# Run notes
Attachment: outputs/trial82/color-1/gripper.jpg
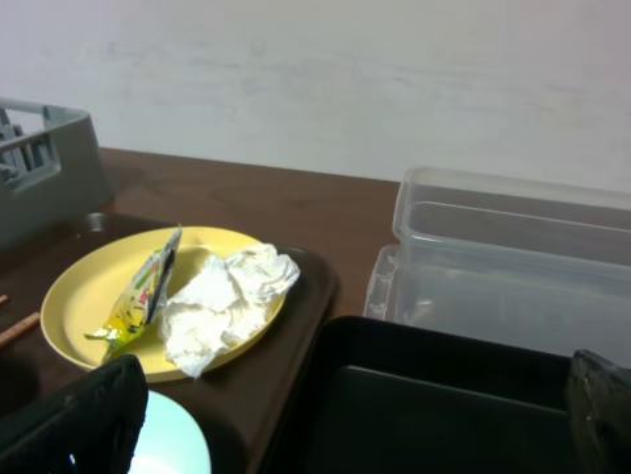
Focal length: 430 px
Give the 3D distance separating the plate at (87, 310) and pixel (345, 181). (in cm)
36.7
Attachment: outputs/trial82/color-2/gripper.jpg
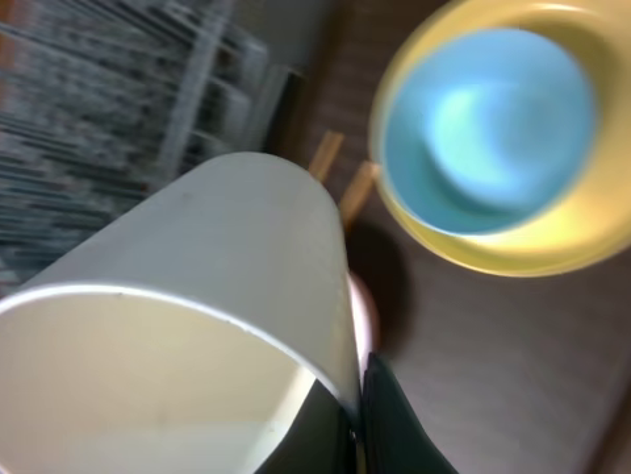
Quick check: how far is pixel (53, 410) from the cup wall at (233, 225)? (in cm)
5.9
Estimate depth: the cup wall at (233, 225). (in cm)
9.6
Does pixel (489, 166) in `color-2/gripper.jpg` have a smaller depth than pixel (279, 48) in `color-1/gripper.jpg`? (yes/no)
yes
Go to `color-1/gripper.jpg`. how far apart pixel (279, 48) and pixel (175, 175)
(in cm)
22.0
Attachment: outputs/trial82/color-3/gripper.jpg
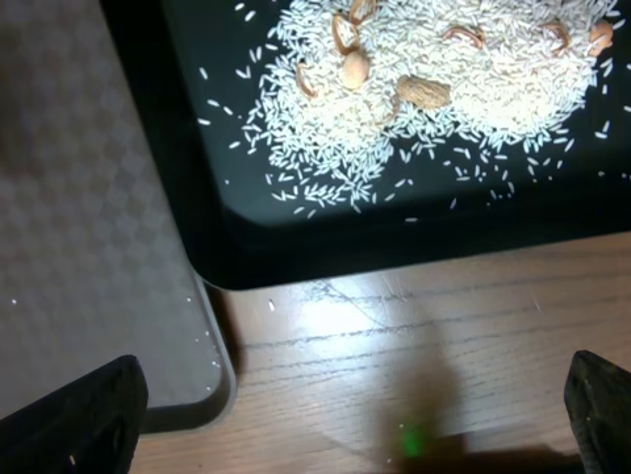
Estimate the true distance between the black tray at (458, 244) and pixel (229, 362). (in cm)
16.8
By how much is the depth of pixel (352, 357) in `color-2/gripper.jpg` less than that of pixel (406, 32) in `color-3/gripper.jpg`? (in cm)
12.7
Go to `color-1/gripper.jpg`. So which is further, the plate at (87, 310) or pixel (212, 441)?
plate at (87, 310)
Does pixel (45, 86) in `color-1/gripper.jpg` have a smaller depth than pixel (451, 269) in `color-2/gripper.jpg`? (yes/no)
no
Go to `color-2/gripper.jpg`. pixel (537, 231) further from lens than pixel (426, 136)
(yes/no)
no
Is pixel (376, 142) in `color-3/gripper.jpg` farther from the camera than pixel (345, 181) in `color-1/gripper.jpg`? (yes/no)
no
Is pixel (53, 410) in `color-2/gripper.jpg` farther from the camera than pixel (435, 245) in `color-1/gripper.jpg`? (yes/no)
no
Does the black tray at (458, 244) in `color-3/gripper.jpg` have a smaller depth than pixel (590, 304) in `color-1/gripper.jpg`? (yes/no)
yes
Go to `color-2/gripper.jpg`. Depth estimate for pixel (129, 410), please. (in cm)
11.6
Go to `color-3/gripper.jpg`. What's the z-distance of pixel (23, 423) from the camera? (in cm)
6.8
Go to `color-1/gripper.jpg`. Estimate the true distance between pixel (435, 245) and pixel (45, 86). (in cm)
62.8
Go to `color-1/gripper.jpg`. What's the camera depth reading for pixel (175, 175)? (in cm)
59.8
